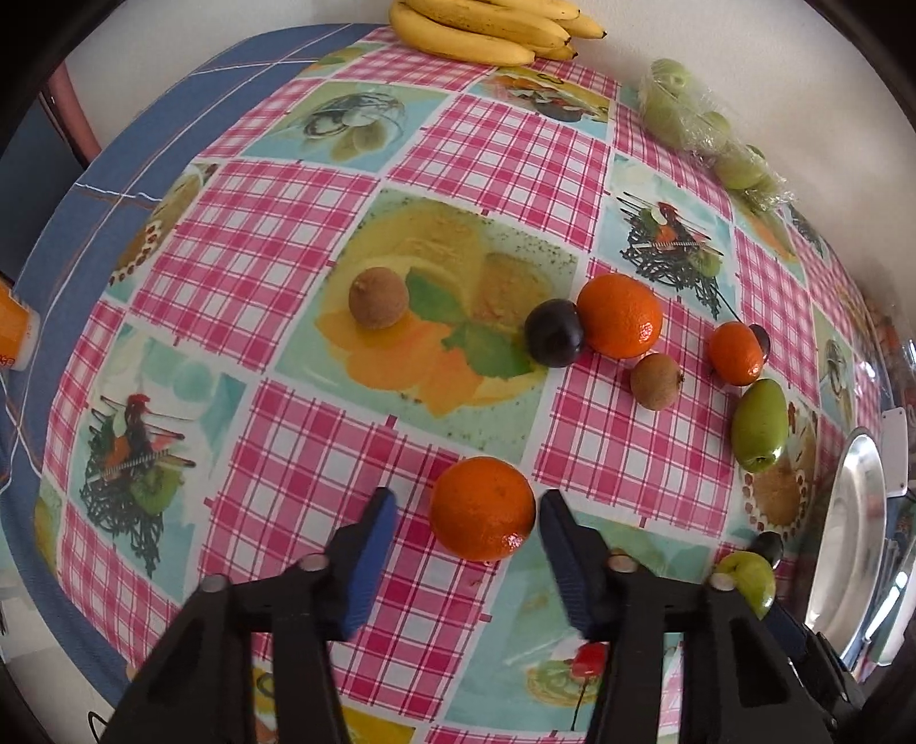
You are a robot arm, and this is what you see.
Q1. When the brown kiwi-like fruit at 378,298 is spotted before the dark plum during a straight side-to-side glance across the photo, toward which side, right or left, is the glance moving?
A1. right

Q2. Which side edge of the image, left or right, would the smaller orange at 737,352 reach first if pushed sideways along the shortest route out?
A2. right

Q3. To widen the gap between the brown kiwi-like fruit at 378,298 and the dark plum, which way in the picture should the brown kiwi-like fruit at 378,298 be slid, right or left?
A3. left

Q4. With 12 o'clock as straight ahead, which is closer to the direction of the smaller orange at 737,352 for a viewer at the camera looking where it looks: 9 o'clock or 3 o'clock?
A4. 3 o'clock

